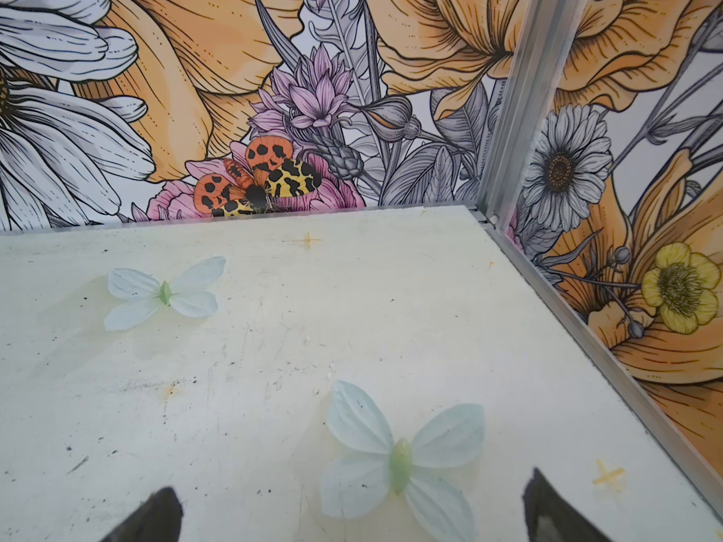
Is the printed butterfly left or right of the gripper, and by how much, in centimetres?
2.9 centimetres right
